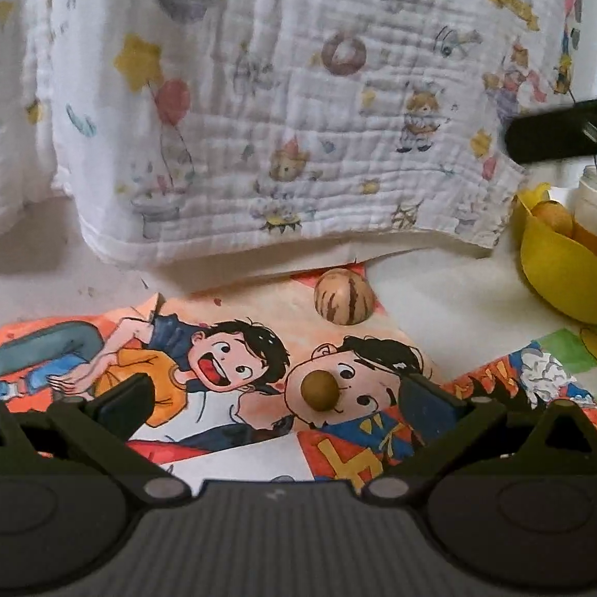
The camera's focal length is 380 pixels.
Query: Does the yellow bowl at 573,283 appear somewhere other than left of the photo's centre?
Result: Yes
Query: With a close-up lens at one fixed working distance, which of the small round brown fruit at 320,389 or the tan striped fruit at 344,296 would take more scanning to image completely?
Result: The tan striped fruit
